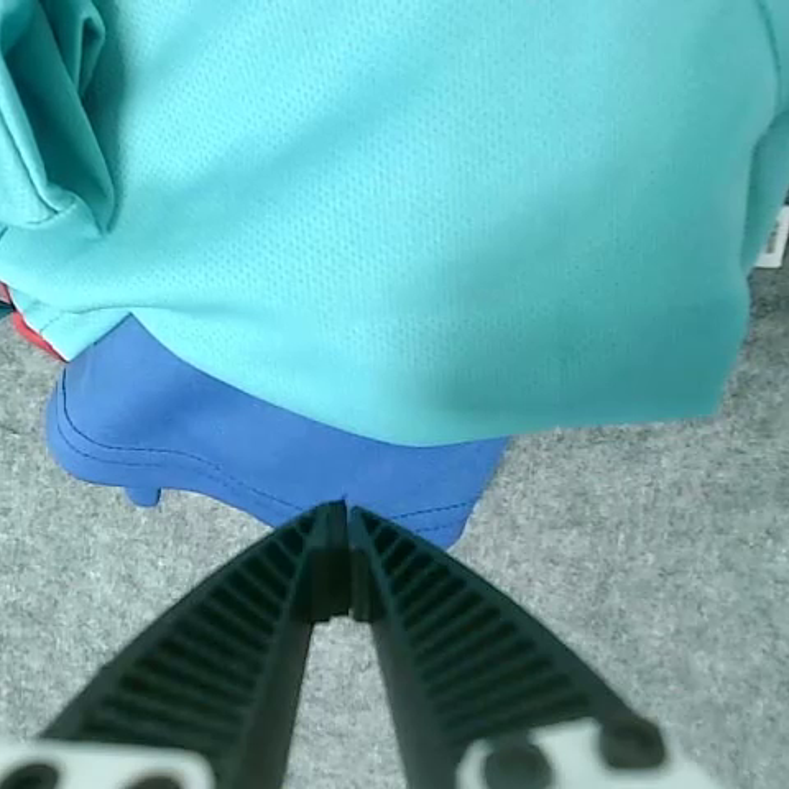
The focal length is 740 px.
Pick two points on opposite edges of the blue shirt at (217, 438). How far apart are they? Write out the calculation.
Real size ≈ 13.1 cm
Edges: (56, 387), (467, 517)
Size in pixels = sqrt((467 - 56)^2 + (517 - 387)^2) = 431 px
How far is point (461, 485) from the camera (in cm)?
20.4
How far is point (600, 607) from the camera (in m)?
0.23
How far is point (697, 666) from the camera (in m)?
0.23
